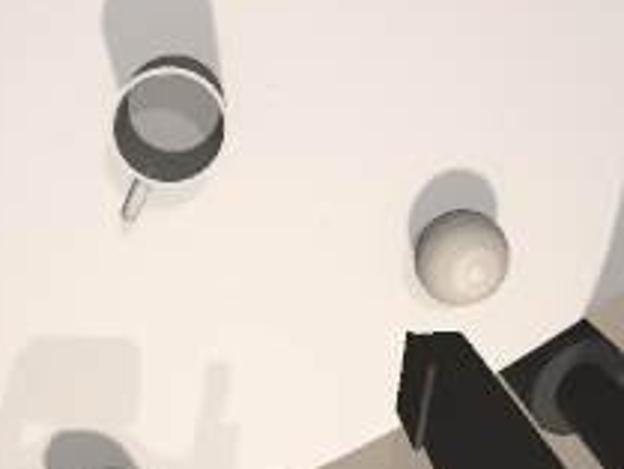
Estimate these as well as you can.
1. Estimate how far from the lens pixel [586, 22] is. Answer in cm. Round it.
Somewhere near 51 cm.
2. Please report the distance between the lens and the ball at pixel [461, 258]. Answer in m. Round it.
Roughly 0.48 m.
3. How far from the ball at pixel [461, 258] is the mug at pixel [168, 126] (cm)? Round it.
21 cm or so.
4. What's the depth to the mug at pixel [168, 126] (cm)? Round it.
I'd estimate 49 cm.
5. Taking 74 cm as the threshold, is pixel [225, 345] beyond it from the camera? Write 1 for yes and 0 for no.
0
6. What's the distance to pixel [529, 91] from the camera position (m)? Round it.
Approximately 0.52 m.
